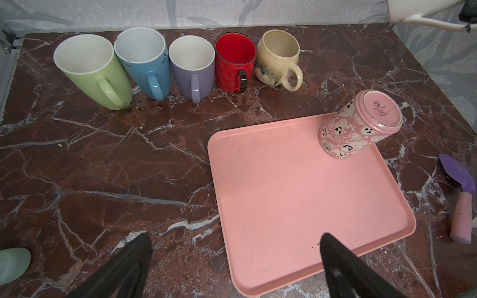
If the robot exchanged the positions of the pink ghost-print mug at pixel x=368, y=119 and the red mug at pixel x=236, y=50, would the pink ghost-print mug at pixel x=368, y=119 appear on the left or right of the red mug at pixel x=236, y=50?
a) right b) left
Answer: b) left
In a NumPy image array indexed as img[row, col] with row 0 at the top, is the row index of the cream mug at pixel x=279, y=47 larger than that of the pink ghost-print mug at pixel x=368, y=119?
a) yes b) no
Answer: b) no
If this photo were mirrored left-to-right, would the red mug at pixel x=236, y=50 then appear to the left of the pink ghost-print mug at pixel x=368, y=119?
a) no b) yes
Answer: a) no
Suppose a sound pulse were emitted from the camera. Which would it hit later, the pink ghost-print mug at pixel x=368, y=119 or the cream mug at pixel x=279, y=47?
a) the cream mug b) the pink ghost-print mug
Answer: a) the cream mug
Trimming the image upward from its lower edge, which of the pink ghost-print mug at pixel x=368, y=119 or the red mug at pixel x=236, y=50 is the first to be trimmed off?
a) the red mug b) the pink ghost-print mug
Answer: b) the pink ghost-print mug
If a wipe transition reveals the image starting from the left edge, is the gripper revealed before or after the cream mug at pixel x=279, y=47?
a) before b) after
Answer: a) before
